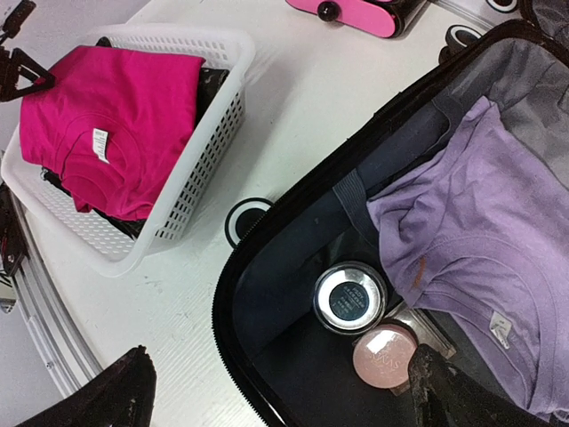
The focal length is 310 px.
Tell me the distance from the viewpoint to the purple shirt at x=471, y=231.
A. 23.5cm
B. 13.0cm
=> A.
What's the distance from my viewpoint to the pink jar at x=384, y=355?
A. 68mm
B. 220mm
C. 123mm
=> B.
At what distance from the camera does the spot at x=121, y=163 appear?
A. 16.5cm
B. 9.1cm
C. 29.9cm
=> C.
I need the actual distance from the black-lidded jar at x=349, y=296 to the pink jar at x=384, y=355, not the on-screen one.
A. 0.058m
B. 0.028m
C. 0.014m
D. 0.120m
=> A.
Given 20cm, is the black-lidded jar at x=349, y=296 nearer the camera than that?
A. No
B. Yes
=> A.
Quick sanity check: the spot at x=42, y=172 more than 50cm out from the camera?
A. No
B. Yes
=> A.
